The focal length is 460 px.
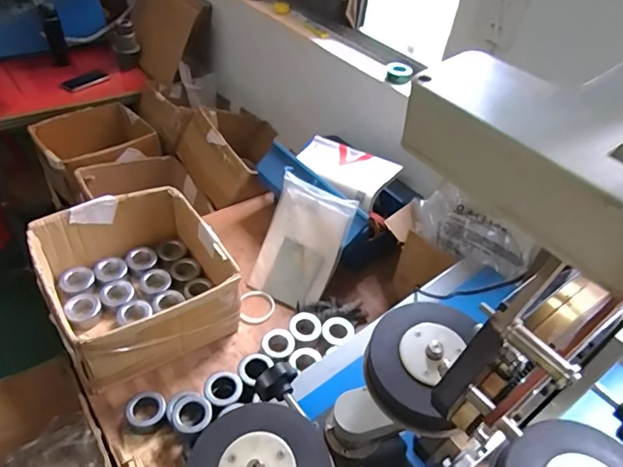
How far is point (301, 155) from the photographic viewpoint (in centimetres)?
120.8

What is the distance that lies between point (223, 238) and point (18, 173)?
0.931m

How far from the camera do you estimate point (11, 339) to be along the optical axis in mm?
1811

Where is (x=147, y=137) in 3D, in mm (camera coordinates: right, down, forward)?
(-500, -292, 1378)

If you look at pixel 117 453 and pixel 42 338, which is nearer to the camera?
pixel 117 453

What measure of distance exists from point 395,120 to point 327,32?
81.5cm

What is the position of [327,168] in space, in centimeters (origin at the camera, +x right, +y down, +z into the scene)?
(3.9, -16.1, 113.6)

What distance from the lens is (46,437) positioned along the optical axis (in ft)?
3.198

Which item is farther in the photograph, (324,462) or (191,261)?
(191,261)

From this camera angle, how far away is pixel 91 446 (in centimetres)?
98.6

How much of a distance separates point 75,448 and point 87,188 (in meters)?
0.660

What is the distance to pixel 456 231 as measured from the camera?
37.00 inches

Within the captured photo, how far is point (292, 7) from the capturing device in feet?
4.745

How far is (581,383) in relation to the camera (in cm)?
55.3

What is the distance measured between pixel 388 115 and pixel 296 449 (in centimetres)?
179.1

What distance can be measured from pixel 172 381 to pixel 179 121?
0.860 m

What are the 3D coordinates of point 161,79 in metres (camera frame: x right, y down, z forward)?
(-0.539, -0.553, 1.639)

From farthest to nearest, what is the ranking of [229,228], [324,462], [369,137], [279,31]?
[369,137] → [279,31] → [229,228] → [324,462]

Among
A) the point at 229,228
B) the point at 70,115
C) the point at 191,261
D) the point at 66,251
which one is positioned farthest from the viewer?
the point at 70,115

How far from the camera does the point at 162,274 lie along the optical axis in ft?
3.305

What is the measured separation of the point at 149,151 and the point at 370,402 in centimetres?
116.4

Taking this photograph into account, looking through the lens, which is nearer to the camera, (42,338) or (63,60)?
(63,60)

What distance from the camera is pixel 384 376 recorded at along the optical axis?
0.466m
